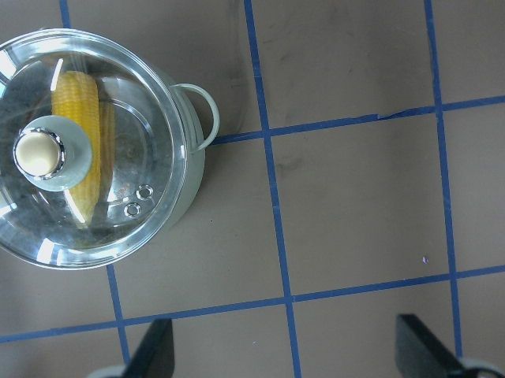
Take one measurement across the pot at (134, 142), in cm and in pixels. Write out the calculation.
Real size ≈ 22.5 cm
Edge pixels: (110, 39), (110, 264)
Size in the image = 264 - 39 = 225 px
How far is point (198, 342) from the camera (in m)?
0.527
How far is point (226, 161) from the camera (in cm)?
49.9
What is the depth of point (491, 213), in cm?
51.0
